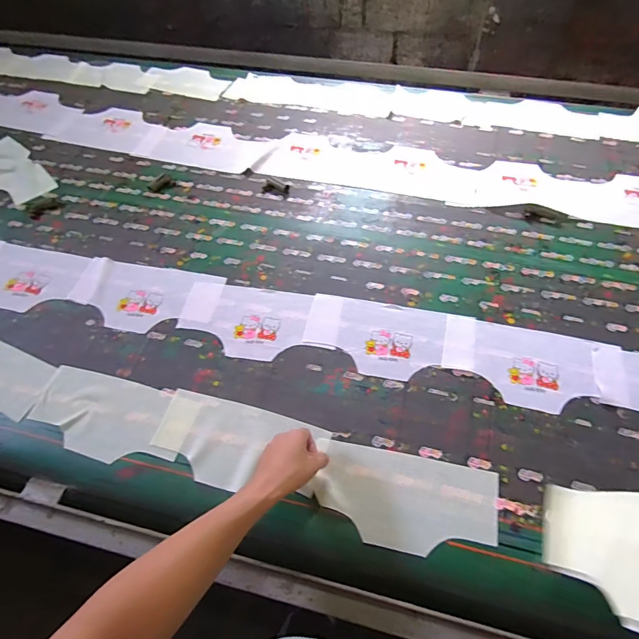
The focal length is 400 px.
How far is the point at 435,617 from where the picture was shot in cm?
53.1

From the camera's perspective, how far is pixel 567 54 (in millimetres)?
1463

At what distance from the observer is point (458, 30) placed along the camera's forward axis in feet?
4.87

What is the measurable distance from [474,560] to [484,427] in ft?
0.64

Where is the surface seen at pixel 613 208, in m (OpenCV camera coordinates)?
(0.657, -0.248, 0.865)

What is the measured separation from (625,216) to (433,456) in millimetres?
701

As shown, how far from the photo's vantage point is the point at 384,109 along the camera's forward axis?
111.2cm

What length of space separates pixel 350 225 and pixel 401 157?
0.860ft

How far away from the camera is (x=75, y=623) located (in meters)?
0.38

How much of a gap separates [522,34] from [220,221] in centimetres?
132.5

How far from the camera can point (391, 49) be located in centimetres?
162.1

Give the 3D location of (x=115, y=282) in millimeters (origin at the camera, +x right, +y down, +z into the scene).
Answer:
(-424, -77, 861)

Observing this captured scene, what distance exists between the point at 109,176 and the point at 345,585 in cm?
108.2

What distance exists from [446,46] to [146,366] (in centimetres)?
160.4

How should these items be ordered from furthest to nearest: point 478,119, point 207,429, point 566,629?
point 478,119
point 207,429
point 566,629

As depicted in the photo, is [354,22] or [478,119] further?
[354,22]

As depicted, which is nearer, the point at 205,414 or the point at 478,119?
the point at 205,414

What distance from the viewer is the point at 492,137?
40.48 inches

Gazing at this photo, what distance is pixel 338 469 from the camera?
2.021ft

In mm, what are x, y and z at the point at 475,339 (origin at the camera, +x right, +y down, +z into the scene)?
(286, 37, 717)

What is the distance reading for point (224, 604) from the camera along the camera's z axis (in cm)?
80.7

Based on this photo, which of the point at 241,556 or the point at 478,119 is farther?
the point at 478,119

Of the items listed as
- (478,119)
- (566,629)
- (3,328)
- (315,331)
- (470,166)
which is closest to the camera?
(566,629)
